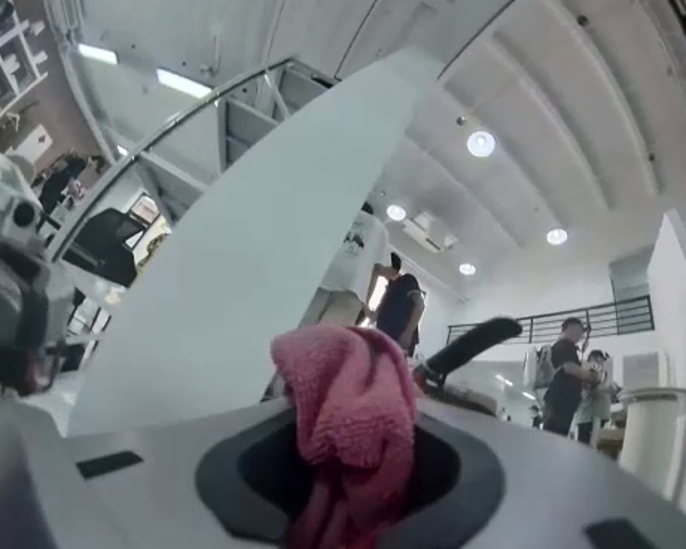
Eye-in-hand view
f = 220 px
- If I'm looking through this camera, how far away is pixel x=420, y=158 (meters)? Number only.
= 4.941
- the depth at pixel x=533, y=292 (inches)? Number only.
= 191.2
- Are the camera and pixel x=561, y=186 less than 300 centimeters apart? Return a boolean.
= False
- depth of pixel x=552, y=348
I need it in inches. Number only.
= 58.0
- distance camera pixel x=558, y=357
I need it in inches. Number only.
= 53.9
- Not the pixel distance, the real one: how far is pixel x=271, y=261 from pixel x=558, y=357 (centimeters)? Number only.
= 233.0
